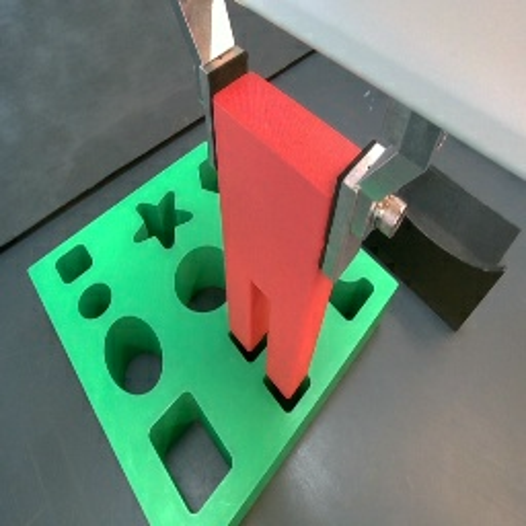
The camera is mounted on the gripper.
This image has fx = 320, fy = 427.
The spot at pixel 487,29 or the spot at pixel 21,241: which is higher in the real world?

the spot at pixel 487,29

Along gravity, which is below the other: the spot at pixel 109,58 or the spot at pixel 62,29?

the spot at pixel 109,58

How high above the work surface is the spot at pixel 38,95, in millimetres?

approximately 80 mm

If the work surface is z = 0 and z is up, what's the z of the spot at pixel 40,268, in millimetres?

approximately 49 mm

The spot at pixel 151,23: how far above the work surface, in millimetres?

approximately 92 mm

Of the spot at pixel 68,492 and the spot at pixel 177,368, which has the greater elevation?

the spot at pixel 177,368

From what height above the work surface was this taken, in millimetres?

approximately 277 mm

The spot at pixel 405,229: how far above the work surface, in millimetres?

approximately 46 mm

